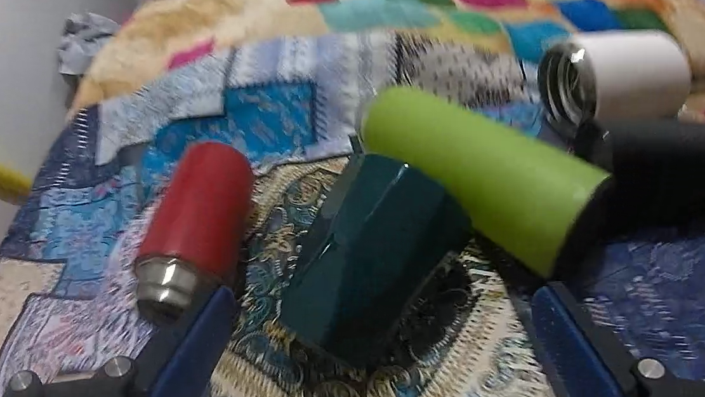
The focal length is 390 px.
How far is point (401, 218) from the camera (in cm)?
16.5
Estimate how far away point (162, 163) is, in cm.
43.7
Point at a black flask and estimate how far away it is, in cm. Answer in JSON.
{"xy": [695, 169], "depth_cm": 18.8}
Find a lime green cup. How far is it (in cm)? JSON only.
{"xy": [485, 179], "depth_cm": 20.1}
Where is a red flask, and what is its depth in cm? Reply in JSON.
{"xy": [197, 223], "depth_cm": 19.6}
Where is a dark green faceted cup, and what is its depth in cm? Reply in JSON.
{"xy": [377, 252], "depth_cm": 15.8}
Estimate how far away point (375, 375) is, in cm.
17.0
